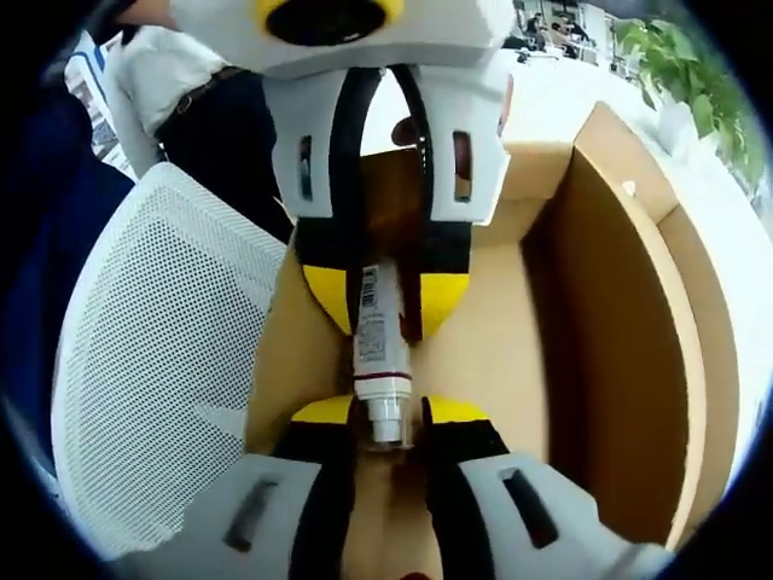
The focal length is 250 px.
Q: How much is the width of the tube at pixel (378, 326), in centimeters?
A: 2.9
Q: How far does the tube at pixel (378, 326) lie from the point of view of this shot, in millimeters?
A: 130
